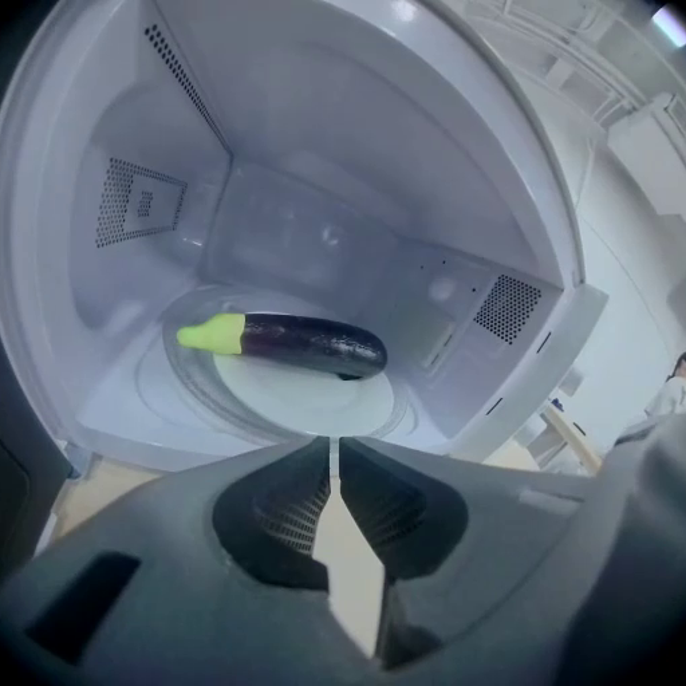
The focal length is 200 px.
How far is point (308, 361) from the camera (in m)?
0.17
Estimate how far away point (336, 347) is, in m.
0.17
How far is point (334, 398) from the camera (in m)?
0.17
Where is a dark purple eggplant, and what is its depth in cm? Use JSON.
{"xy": [306, 342], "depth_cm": 16.6}
